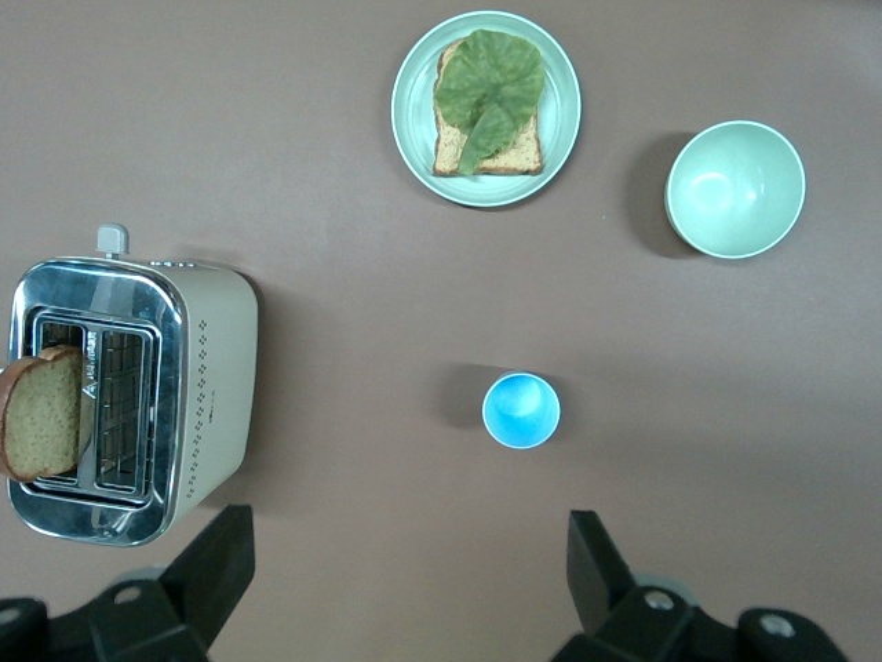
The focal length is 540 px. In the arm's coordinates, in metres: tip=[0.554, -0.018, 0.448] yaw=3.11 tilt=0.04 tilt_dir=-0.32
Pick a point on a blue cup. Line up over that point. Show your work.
Blue cup: at (521, 406)
Going straight down, the gripper lands at: (453, 360)
Offset right in the picture ~ 0.077 m
Offset up in the picture ~ -0.050 m
Picture right, in the arm's axes = (cos(yaw), sin(yaw)) = (cos(3.11), sin(3.11)) = (-1.000, 0.032)
Picture up, in the arm's axes = (-sin(yaw), cos(yaw)) = (-0.032, -1.000)
Move = offset right * picture right + offset up * picture up = 0.077 * (-1.000, 0.032) + (-0.050) * (-0.032, -1.000) = (-0.075, 0.052) m
Goal = tip + move = (0.554, -0.018) + (-0.075, 0.052) = (0.479, 0.034) m
Distance to move = sqrt((-0.075)**2 + 0.052**2) = 0.091 m
Lined up already (within 0.02 m)? 0.091 >= 0.02, so no
